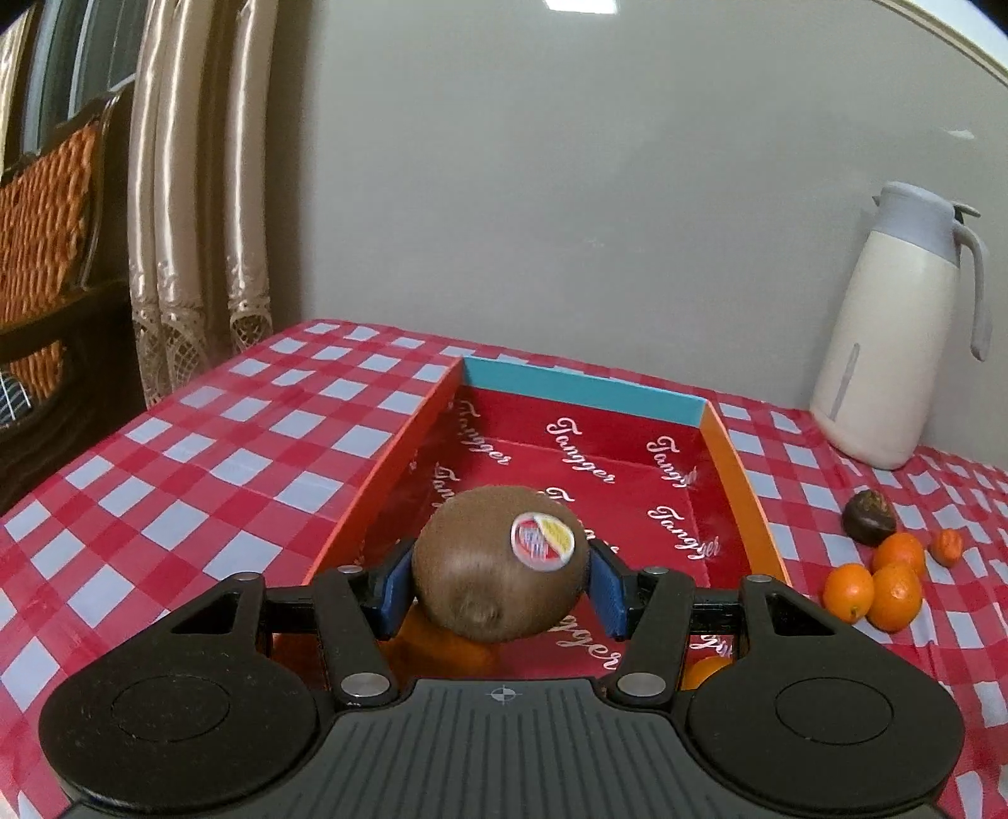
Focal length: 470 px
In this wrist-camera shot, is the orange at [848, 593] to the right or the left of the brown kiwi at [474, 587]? Right
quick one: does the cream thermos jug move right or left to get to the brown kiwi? Left
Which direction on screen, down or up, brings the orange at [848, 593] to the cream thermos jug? Up
